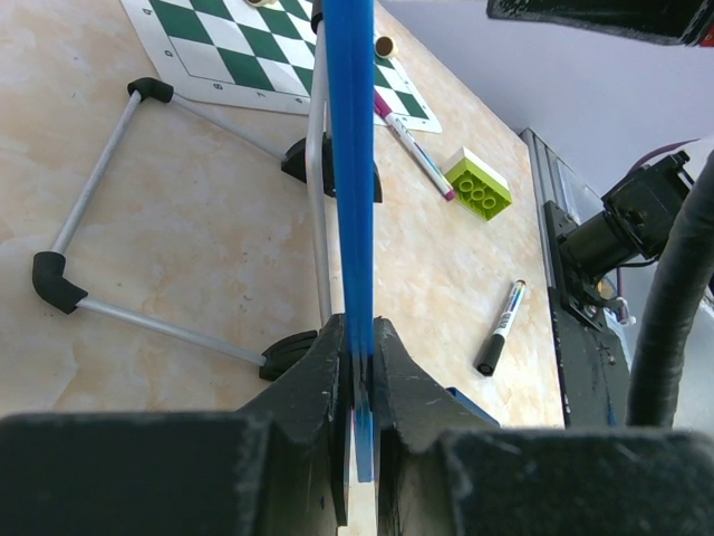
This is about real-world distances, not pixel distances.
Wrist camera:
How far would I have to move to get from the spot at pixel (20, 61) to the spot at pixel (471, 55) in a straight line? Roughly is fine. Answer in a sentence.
The estimated distance from the spot at pixel (471, 55) to the spot at pixel (20, 61) is 63 cm.
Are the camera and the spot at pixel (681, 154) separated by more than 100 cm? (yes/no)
No.
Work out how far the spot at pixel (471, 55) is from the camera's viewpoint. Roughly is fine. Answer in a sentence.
Measured from the camera, the spot at pixel (471, 55) is 72 cm away.
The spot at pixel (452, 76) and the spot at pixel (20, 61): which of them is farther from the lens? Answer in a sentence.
When the spot at pixel (452, 76) and the spot at pixel (20, 61) are compared by camera distance, the farther is the spot at pixel (452, 76).
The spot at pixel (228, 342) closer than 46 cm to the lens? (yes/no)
Yes.
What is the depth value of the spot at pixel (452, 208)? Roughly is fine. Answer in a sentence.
The estimated depth of the spot at pixel (452, 208) from the camera is 45 cm.
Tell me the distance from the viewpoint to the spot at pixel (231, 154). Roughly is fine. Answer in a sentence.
From the lens, the spot at pixel (231, 154) is about 29 cm away.
